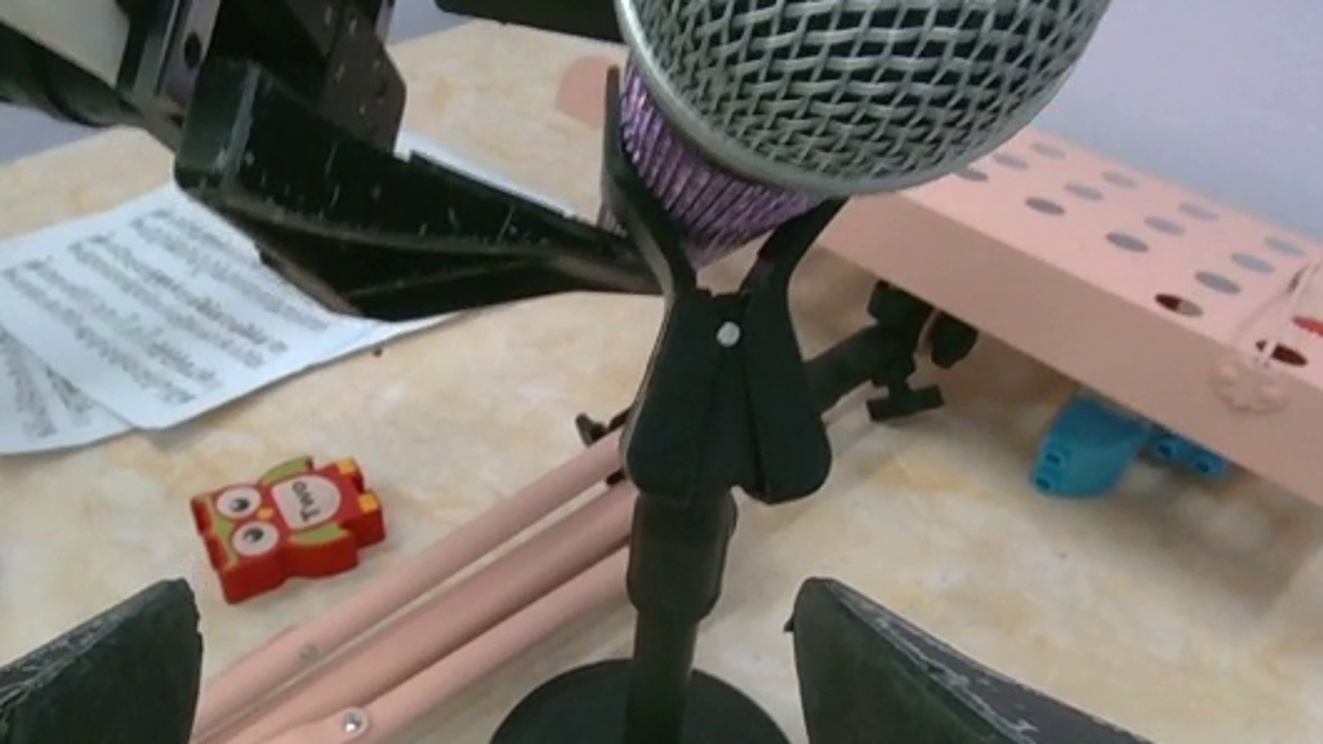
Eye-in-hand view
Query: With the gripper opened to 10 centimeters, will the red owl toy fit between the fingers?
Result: yes
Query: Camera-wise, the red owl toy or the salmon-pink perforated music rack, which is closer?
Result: the salmon-pink perforated music rack
